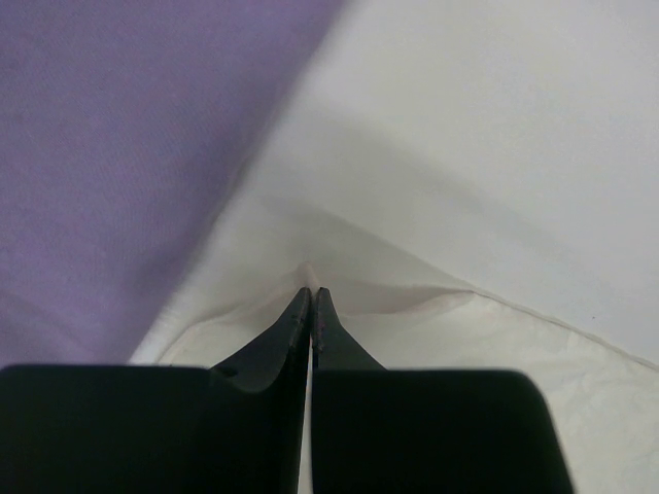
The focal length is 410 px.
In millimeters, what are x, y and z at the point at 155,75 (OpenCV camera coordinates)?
(-60, -61, 139)

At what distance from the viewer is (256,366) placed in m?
0.08

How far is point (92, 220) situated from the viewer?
0.14 m

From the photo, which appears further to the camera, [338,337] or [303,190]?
[303,190]

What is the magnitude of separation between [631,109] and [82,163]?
27.0cm

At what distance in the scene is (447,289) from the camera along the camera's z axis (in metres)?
0.21

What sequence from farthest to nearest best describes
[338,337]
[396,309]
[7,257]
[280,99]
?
[396,309] → [280,99] → [7,257] → [338,337]

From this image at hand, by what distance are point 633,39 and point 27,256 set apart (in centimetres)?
30.0

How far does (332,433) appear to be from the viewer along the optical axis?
0.03 metres

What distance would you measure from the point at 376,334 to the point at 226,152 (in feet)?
0.38

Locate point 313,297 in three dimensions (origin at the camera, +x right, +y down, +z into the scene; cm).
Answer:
(-0.5, 1.6, 13.8)

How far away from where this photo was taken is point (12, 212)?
0.447 feet

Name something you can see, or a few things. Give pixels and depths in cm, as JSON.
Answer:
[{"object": "cream cloth", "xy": [413, 340], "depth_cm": 21.4}]

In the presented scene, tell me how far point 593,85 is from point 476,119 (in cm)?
7.2

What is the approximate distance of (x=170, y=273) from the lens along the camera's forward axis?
16.6 cm

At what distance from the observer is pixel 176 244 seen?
0.523 ft

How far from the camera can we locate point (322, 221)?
0.19 meters

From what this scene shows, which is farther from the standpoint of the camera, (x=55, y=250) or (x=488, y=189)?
(x=488, y=189)
